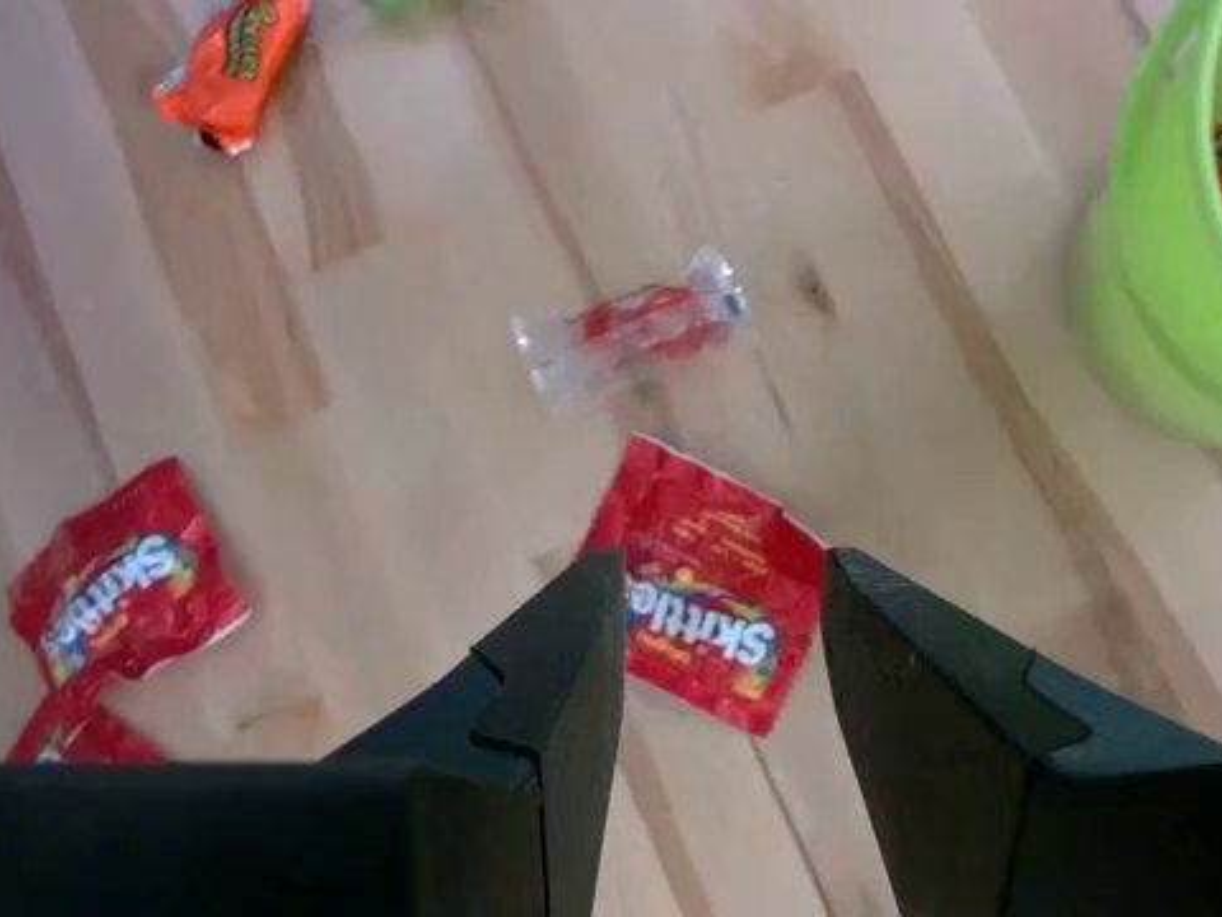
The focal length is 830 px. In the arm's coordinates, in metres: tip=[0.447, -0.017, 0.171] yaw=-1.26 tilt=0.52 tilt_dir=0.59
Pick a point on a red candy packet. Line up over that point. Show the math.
Red candy packet: pixel (724, 559)
Going straight down, the gripper lands at: (776, 580)
Offset right in the image ≈ -0.017 m
Offset up in the image ≈ 0.006 m
Image right, in the arm's axes = (cos(yaw), sin(yaw)) = (cos(-1.26), sin(-1.26)) = (0.306, -0.952)
Image up, in the arm's axes = (-sin(yaw), cos(yaw)) = (0.952, 0.306)
Move = offset right × image right + offset up × image up = -0.017 × (0.306, -0.952) + 0.006 × (0.952, 0.306) = (0.001, 0.018) m
Target = tip + move = (0.447, -0.017) + (0.001, 0.018) = (0.448, 0.001) m
Length of the move = √(0.001² + 0.018²) = 0.018 m
Lined up to begin with (within 0.02 m)? 0.018 < 0.02, so yes
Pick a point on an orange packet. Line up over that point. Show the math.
Orange packet: pixel (215, 92)
Going straight down, the gripper lands at: (776, 580)
Offset right in the image ≈ -0.199 m
Offset up in the image ≈ 0.173 m
Image right, in the arm's axes = (cos(yaw), sin(yaw)) = (cos(-1.26), sin(-1.26)) = (0.306, -0.952)
Image up, in the arm's axes = (-sin(yaw), cos(yaw)) = (0.952, 0.306)
Move = offset right × image right + offset up × image up = -0.199 × (0.306, -0.952) + 0.173 × (0.952, 0.306) = (0.104, 0.242) m
Target = tip + move = (0.447, -0.017) + (0.104, 0.242) = (0.551, 0.225) m
Length of the move = √(0.104² + 0.242²) = 0.263 m
Lined up to begin with (within 0.02 m)? 0.263 ≥ 0.02, so no
